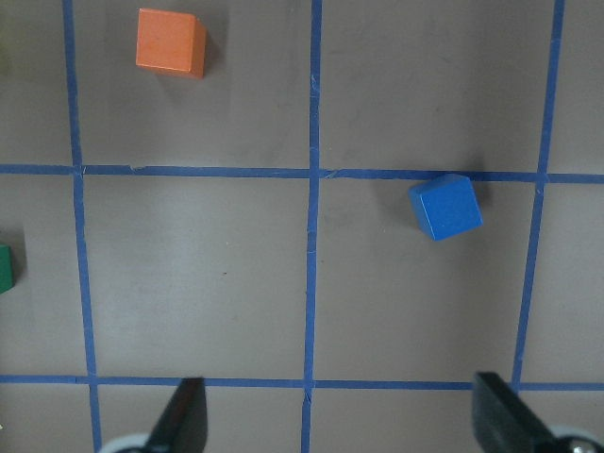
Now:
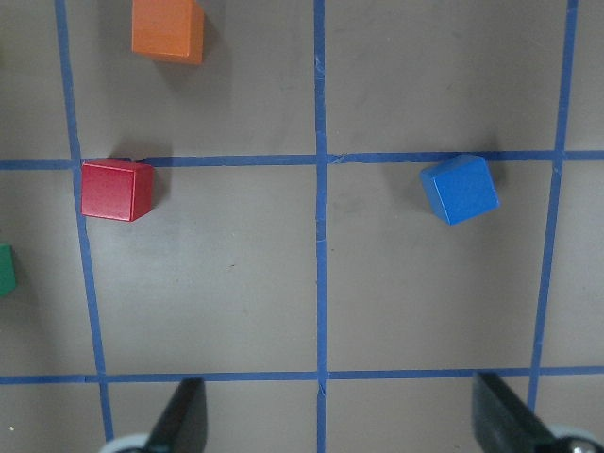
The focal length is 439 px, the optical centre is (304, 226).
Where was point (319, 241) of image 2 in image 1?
[309, 252]
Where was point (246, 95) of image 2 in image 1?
[244, 110]
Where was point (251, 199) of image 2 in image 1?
[245, 209]
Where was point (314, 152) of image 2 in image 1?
[308, 166]
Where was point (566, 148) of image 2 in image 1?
[549, 171]
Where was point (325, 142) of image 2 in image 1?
[318, 157]
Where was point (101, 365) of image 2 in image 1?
[92, 367]
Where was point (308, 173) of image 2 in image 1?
[301, 186]
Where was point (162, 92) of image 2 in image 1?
[163, 104]
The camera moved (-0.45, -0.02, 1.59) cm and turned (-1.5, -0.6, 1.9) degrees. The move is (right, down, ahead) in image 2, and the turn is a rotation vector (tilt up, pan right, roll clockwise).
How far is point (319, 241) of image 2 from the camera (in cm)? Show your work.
In image 1: (309, 252)
Lens distortion: small
Corrected for the turn = (309, 252) rotated by (1.5, 0.6, -1.9) degrees = (314, 240)
Parallax in x = 314 - 319 = -5 px, too small to triangulate
Depth by eye ~ 45.8 cm
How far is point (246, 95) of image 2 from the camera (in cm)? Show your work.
In image 1: (244, 110)
Lens distortion: small
Corrected for the turn = (244, 110) rotated by (1.5, 0.6, -1.9) degrees = (244, 100)
Parallax in y = 100 - 95 = 5 px, too small to triangulate
Depth by eye ~ 42.7 cm
